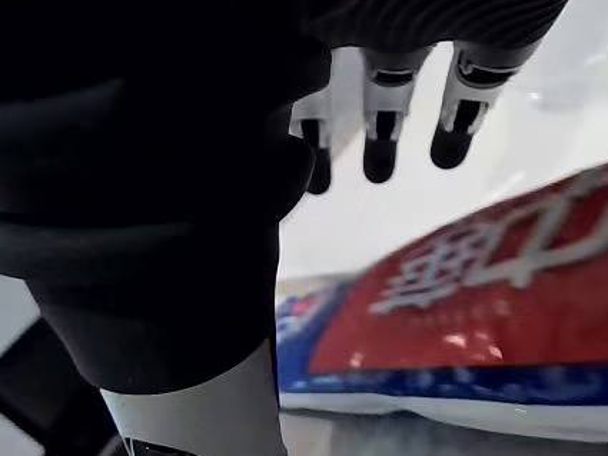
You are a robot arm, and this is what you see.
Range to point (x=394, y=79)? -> Estimated at 124 mm.
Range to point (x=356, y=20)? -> Estimated at 74 mm.
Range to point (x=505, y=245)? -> Estimated at 110 mm.
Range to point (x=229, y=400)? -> Estimated at 77 mm.
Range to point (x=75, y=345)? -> Estimated at 70 mm.
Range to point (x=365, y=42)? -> Estimated at 80 mm.
